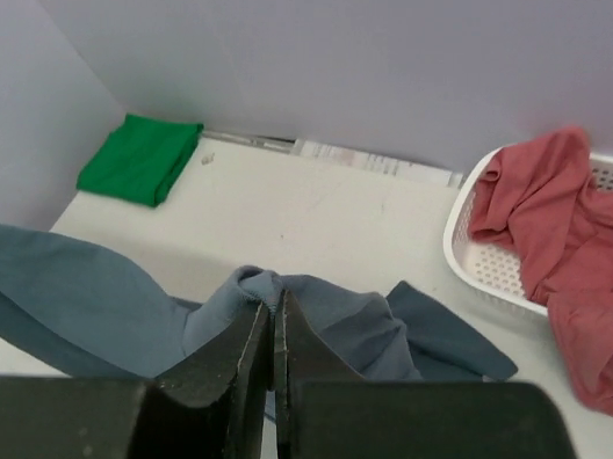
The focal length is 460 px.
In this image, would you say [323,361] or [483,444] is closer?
[483,444]

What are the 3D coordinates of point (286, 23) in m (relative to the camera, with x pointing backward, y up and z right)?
(-0.663, 0.296, -0.029)

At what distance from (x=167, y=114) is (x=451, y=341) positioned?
768mm

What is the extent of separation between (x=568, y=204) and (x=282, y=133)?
514 millimetres

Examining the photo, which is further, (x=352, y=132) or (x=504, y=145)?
(x=352, y=132)

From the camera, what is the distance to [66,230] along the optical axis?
92.8 cm

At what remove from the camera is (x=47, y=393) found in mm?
33

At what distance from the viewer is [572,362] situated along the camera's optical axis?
1.704 ft

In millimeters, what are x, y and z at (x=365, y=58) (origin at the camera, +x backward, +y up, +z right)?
(-656, 243, 83)

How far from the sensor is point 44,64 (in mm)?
890

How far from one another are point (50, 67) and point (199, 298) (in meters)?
0.57

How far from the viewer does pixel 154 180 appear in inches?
35.17

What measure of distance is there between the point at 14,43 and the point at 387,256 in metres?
0.78

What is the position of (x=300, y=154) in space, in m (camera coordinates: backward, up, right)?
(-0.877, 0.142, -0.013)

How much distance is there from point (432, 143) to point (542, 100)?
0.19 meters

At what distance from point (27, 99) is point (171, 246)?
0.41 m

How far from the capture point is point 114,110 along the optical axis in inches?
41.49

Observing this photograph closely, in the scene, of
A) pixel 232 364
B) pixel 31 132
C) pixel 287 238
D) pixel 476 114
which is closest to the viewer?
pixel 232 364

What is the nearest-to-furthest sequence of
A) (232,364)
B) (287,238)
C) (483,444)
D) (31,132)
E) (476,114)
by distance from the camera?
(483,444)
(232,364)
(476,114)
(287,238)
(31,132)

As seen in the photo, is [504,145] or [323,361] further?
[504,145]

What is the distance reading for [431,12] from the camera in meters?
0.55

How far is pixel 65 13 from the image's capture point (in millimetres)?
849

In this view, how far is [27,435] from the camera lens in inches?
1.20
